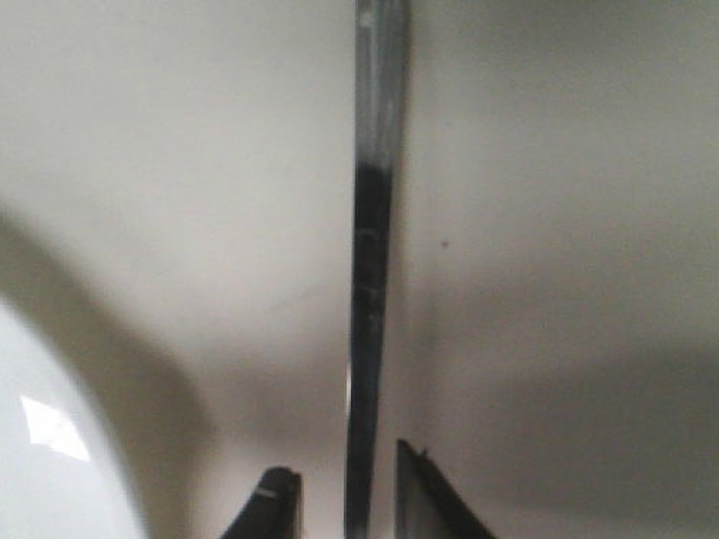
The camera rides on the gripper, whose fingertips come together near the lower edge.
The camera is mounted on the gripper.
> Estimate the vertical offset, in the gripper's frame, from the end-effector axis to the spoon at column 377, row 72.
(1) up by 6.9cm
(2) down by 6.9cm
1
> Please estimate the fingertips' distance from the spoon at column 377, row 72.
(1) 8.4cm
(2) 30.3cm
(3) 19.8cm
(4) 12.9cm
1
